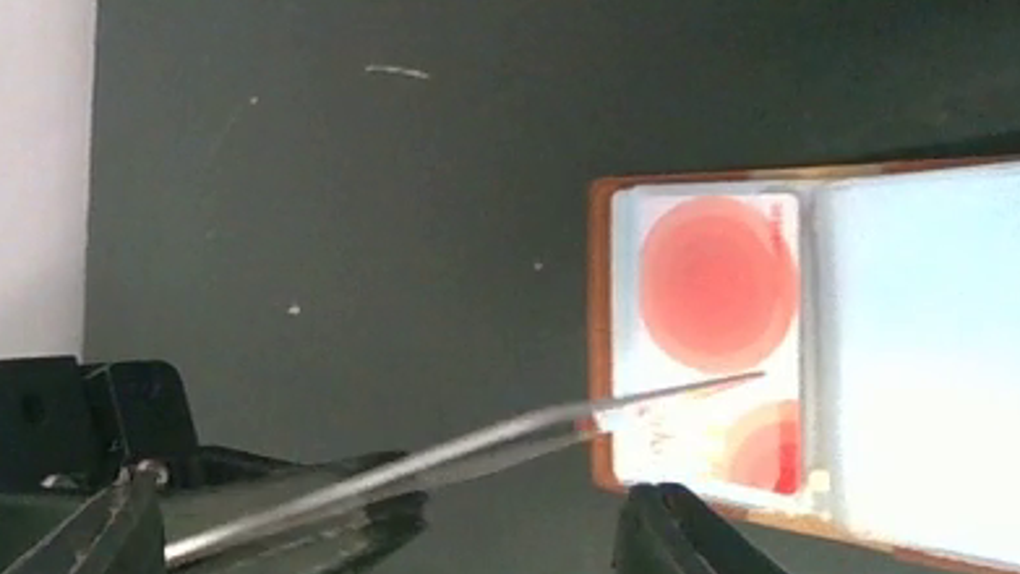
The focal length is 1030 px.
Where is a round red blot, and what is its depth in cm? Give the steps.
Location: (718, 270)
Edges: (718, 196), (718, 374)
Span in the image = 374 - 196 = 178 px
Real span ≈ 5.3 cm
Distance from the camera = focal length · real span / span in the image = 1030 · 5.3 / 178 = 30.7 cm
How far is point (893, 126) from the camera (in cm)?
27.5
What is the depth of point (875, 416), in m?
0.264
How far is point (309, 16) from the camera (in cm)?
49.7
